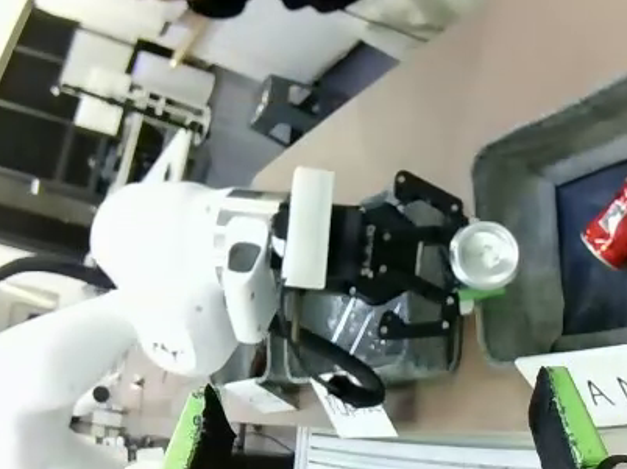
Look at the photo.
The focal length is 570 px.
[request] How far from the camera would you say pixel (298, 128) is?
A) 7.32 metres B) 4.85 metres C) 3.21 metres D) 11.05 metres
[reply] C
[request] Depth of pixel (609, 324) from the viewer?
A) 0.47 metres B) 0.25 metres C) 0.90 metres D) 0.13 metres
[reply] A
[request] Straight-line distance, pixel (298, 128) to pixel (117, 134)?
A) 5.72 metres B) 2.84 metres
[reply] B
[request] For this image, determine the depth of pixel (220, 327).
A) 0.48 metres B) 0.98 metres
[reply] A
[request] In the actual world, pixel (38, 189) is how far from pixel (609, 324)?
A) 3.70 metres B) 12.53 metres C) 5.56 metres D) 8.35 metres
[reply] C
